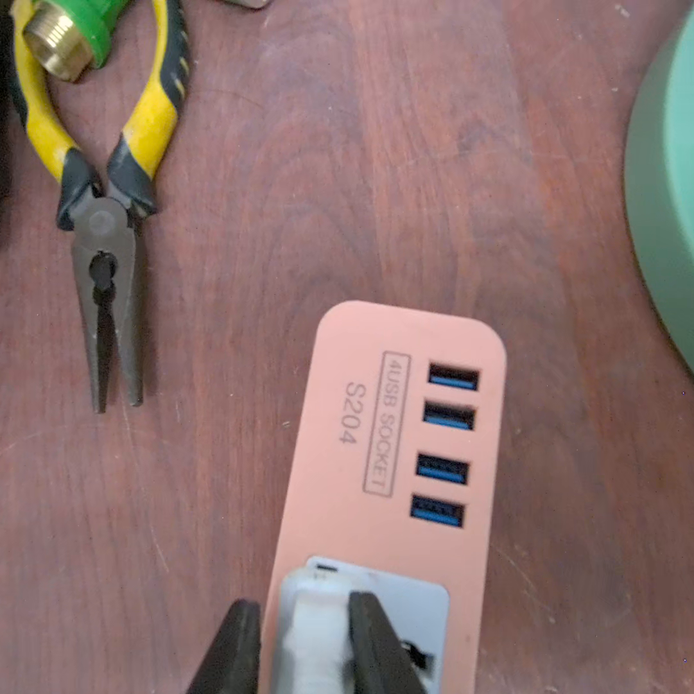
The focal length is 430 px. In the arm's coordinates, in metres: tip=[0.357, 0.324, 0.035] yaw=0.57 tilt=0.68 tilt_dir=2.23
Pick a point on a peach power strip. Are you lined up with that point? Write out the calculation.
Peach power strip: at (389, 501)
Where the gripper would land if lowered straight down: (312, 626)
Error right in the image ≈ 0.017 m
Error up in the image ≈ 0.025 m
Image right, in the arm's axes = (cos(yaw), sin(yaw)) = (cos(0.57), sin(0.57)) = (0.842, 0.540)
Image up, in the arm's axes = (-sin(yaw), cos(yaw)) = (-0.540, 0.842)
Move = error right · image right + error up · image up = 0.017 · (0.842, 0.540) + 0.025 · (-0.540, 0.842) = (0.001, 0.030) m
Goal = tip + move = (0.357, 0.324) + (0.001, 0.030) = (0.358, 0.354) m
Length of the move = √(0.001² + 0.030²) = 0.030 m
Lined up (within 0.02 m)? 0.030 ≥ 0.02, so no
